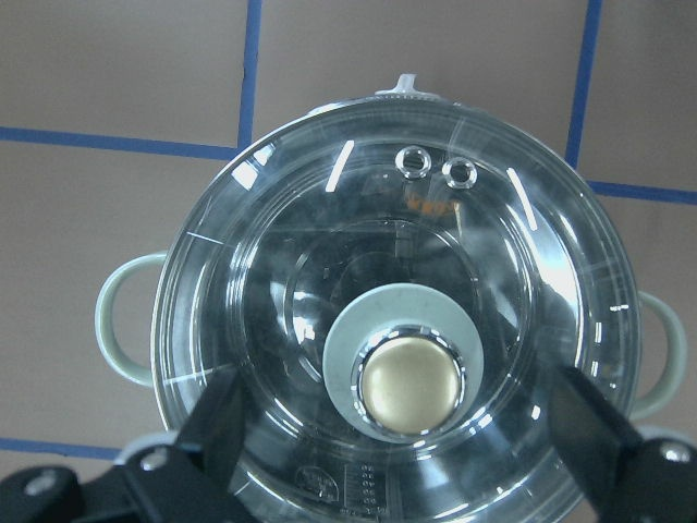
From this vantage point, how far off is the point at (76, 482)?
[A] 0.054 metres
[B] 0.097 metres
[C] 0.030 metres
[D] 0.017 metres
[B] 0.097 metres
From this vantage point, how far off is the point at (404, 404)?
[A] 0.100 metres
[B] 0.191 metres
[B] 0.191 metres
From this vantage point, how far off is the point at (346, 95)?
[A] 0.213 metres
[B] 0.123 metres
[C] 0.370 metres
[C] 0.370 metres
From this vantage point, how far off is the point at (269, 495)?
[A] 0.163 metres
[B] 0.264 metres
[B] 0.264 metres
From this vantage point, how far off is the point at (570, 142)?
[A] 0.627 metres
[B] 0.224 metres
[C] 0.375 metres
[C] 0.375 metres
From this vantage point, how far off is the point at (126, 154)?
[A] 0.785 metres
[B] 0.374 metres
[B] 0.374 metres
